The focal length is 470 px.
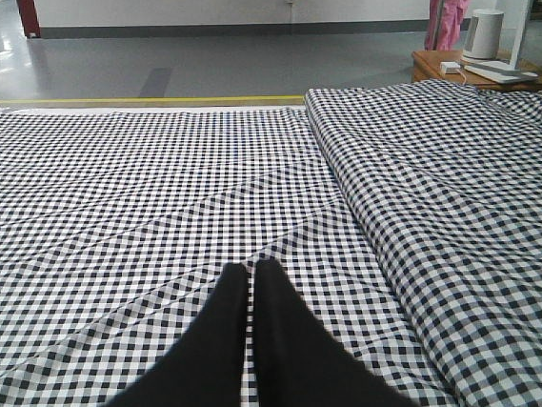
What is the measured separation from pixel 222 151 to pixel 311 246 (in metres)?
0.454

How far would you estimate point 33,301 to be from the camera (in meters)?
0.745

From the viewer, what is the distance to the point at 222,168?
3.740 ft

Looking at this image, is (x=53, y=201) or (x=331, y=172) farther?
(x=331, y=172)

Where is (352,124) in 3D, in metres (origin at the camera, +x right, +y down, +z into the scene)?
(0.208, -0.201, 1.194)

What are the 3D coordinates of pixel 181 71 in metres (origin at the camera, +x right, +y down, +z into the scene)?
(-0.739, -1.095, 3.802)

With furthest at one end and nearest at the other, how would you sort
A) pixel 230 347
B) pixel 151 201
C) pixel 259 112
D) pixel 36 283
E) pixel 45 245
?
pixel 259 112 → pixel 151 201 → pixel 45 245 → pixel 36 283 → pixel 230 347

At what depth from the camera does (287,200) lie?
1010mm

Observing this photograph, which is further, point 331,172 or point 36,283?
point 331,172

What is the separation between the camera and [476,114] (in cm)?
117.4

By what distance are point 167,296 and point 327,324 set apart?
253 millimetres

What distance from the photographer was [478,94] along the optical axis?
130.5 centimetres

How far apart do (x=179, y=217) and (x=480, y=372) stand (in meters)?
0.597

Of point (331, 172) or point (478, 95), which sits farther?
point (478, 95)

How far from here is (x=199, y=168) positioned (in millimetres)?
1140

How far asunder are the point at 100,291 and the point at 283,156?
0.587 meters

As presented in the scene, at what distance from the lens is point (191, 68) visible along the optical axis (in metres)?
3.855

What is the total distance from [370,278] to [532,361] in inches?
11.25

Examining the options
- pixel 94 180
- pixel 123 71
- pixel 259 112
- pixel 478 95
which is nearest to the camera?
pixel 94 180

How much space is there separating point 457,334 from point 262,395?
578mm

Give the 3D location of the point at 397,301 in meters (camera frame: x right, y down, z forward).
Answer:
(0.196, 0.152, 0.752)

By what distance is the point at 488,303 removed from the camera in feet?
2.061

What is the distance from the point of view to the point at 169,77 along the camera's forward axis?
3647mm
